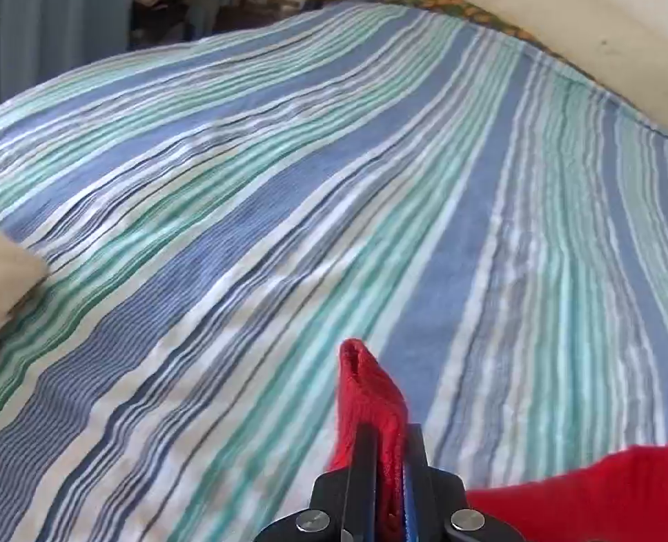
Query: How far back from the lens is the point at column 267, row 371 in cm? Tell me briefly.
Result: Approximately 28.2 centimeters.
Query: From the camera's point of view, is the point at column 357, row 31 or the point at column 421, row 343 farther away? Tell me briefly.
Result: That would be the point at column 357, row 31.
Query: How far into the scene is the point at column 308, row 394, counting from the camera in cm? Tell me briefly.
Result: I'd estimate 27.5 centimeters.
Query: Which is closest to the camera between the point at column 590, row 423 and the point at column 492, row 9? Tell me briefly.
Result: I'd say the point at column 590, row 423.
